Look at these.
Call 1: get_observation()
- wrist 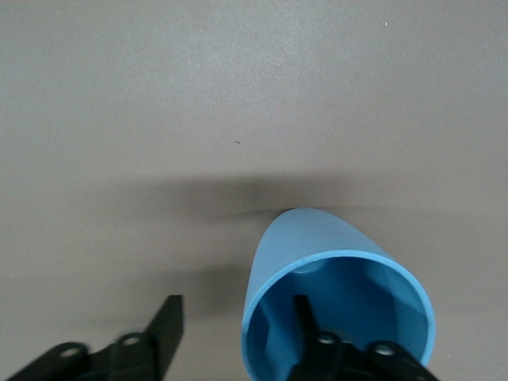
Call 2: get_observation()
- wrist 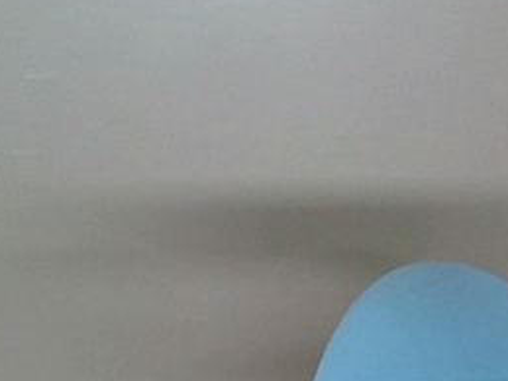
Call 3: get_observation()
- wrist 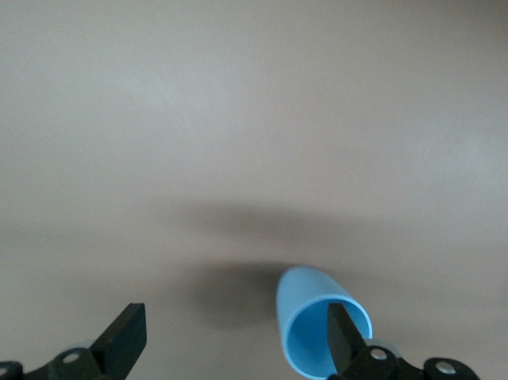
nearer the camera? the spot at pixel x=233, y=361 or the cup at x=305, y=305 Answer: the cup at x=305, y=305
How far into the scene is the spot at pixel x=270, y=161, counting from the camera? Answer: 33.7 cm
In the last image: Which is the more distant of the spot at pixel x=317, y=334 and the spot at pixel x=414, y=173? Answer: the spot at pixel x=414, y=173
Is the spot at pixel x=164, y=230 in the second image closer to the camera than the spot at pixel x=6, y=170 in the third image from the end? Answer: no
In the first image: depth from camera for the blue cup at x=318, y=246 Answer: 12.4 cm
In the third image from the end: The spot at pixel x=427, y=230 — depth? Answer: 22.2 cm
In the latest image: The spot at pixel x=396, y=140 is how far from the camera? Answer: 34.6 cm
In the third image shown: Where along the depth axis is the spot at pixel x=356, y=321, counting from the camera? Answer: 27.1 cm
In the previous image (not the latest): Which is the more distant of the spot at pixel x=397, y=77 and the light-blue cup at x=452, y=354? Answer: the spot at pixel x=397, y=77
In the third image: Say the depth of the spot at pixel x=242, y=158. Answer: 33.4 cm
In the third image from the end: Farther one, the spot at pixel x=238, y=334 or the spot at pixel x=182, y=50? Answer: the spot at pixel x=238, y=334
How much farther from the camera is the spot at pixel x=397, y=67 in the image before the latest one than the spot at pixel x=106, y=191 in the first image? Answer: 11.9 cm
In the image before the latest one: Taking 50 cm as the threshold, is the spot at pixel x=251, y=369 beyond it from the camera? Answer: no
